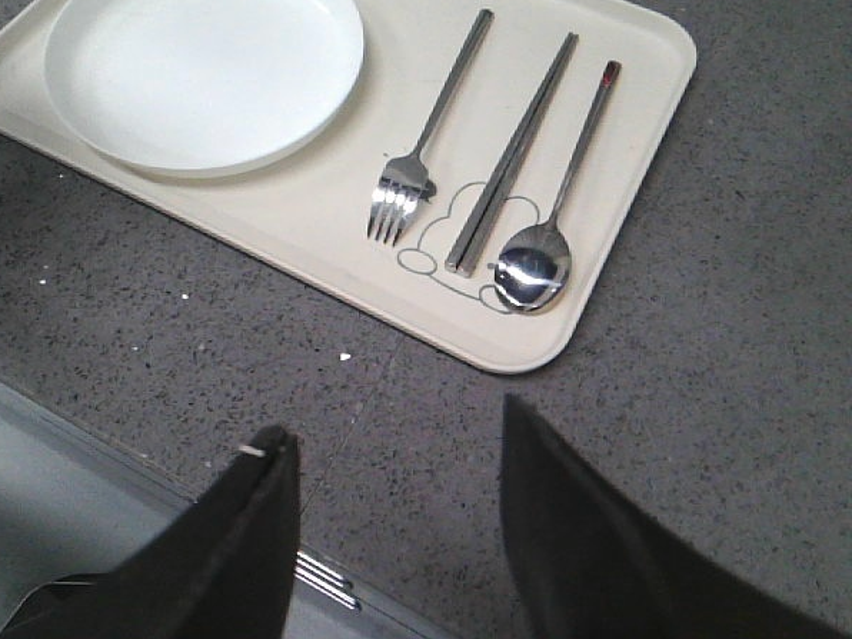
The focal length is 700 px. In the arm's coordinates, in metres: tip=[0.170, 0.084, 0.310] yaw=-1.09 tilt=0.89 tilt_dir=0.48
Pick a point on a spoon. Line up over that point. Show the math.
Spoon: pixel (535, 258)
Going straight down, the gripper lands at: (409, 606)
Offset right in the image ≈ 0.068 m
Offset up in the image ≈ 0.158 m
Image right, in the arm's axes = (cos(yaw), sin(yaw)) = (cos(-1.09), sin(-1.09)) = (0.462, -0.887)
Image up, in the arm's axes = (-sin(yaw), cos(yaw)) = (0.887, 0.462)
Move = offset right · image right + offset up · image up = 0.068 · (0.462, -0.887) + 0.158 · (0.887, 0.462) = (0.172, 0.013) m
Target = tip + move = (0.170, 0.084) + (0.172, 0.013) = (0.342, 0.097) m
Distance to move = √(0.172² + 0.013²) = 0.172 m
Lined up already (within 0.02 m)? 0.172 ≥ 0.02, so no
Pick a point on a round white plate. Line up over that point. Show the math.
Round white plate: pixel (196, 65)
Going straight down, the gripper lands at: (409, 606)
Offset right in the image ≈ -0.120 m
Offset up in the image ≈ 0.300 m
Image right, in the arm's axes = (cos(yaw), sin(yaw)) = (cos(-1.09), sin(-1.09)) = (0.462, -0.887)
Image up, in the arm's axes = (-sin(yaw), cos(yaw)) = (0.887, 0.462)
Move = offset right · image right + offset up · image up = -0.120 · (0.462, -0.887) + 0.300 · (0.887, 0.462) = (0.211, 0.245) m
Target = tip + move = (0.170, 0.084) + (0.211, 0.245) = (0.381, 0.329) m
Distance to move = √(0.211² + 0.245²) = 0.323 m
Lined up already (within 0.02 m)? 0.323 ≥ 0.02, so no
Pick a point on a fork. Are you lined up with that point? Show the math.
Fork: pixel (405, 183)
Going straight down, the gripper lands at: (409, 606)
Offset right in the image ≈ 0.004 m
Offset up in the image ≈ 0.208 m
Image right, in the arm's axes = (cos(yaw), sin(yaw)) = (cos(-1.09), sin(-1.09)) = (0.462, -0.887)
Image up, in the arm's axes = (-sin(yaw), cos(yaw)) = (0.887, 0.462)
Move = offset right · image right + offset up · image up = 0.004 · (0.462, -0.887) + 0.208 · (0.887, 0.462) = (0.186, 0.093) m
Target = tip + move = (0.170, 0.084) + (0.186, 0.093) = (0.356, 0.177) m
Distance to move = √(0.186² + 0.093²) = 0.208 m
Lined up (within 0.02 m)? 0.208 ≥ 0.02, so no
